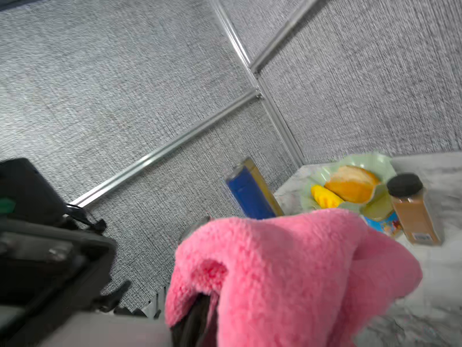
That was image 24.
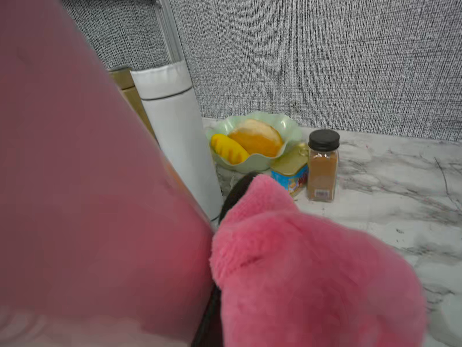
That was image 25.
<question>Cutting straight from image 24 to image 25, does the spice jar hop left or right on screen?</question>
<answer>Left</answer>
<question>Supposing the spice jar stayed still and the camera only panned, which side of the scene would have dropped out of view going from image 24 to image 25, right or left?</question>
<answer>Left</answer>
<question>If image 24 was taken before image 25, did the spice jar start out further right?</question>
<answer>Yes</answer>
